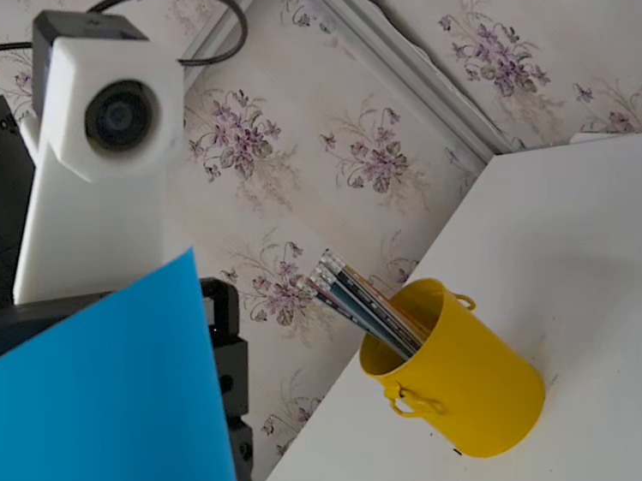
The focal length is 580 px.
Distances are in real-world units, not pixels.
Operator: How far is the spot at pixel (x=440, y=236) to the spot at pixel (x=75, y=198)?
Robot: 705 mm.
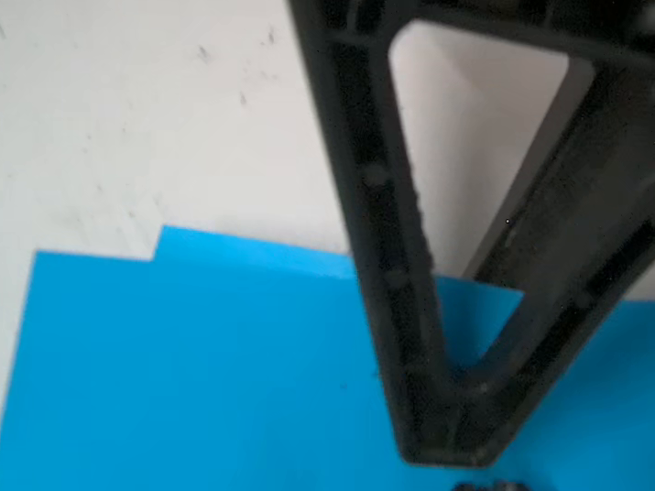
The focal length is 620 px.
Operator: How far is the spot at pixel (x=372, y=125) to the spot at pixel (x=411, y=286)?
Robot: 23 mm.
